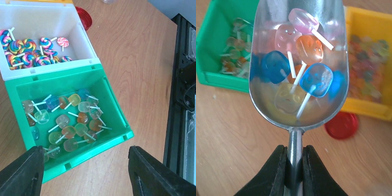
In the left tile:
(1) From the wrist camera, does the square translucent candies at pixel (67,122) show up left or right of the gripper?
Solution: left
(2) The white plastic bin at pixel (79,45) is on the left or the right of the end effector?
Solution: left
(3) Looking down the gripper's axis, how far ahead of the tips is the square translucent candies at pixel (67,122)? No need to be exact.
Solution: 6 inches
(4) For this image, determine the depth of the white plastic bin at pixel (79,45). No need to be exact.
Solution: 13 inches
